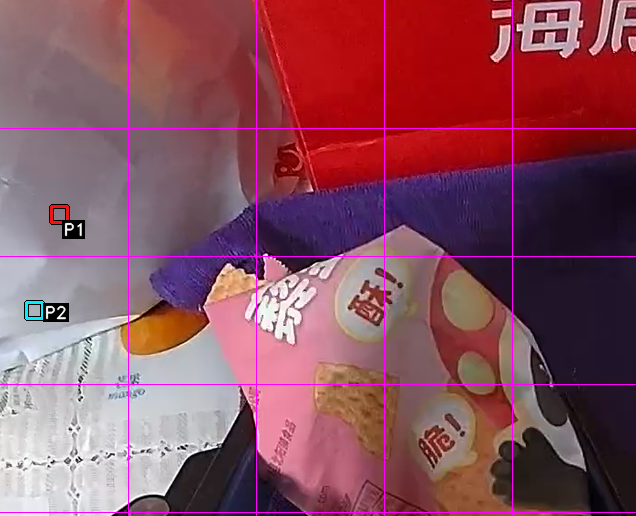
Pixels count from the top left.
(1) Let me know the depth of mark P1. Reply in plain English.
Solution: Mark P1 sits about 15.6 centimeters away.
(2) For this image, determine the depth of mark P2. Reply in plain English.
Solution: The camera is 17.9 centimeters from mark P2.
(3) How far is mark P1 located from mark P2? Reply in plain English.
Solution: I'd say 4.4 centimeters.
